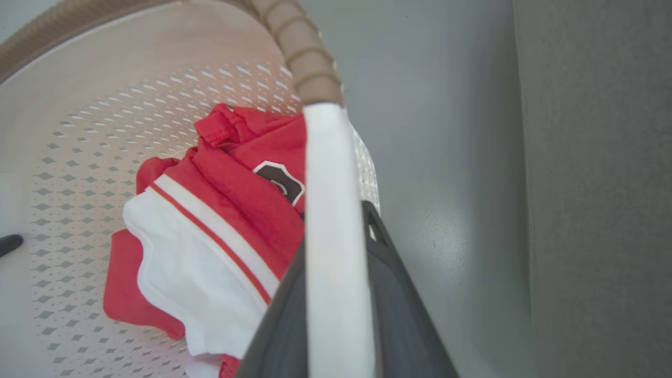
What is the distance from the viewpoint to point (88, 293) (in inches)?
8.61

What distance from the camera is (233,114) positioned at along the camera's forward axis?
194 mm

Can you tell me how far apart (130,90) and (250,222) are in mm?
146

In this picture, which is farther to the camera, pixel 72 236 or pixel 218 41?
pixel 72 236

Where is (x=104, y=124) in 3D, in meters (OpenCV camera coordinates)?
(-0.198, -0.055, 0.213)

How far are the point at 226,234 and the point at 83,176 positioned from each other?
0.171m

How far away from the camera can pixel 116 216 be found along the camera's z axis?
238mm

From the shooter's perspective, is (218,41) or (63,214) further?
(63,214)

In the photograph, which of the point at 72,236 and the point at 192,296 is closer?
the point at 192,296

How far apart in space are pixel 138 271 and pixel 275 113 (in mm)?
157

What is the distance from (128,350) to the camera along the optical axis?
0.210 meters

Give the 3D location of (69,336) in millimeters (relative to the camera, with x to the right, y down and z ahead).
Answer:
(-218, 121, 197)

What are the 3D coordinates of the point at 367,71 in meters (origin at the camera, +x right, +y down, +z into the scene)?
(0.035, -0.127, 0.277)

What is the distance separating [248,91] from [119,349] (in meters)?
0.242

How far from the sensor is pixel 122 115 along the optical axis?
21.4cm

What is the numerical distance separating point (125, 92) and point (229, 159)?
0.346 feet

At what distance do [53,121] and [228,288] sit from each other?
7.52 inches

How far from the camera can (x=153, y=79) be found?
0.188 metres

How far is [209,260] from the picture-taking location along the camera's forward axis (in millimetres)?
163

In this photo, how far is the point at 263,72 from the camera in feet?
0.560

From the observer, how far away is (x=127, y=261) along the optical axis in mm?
211
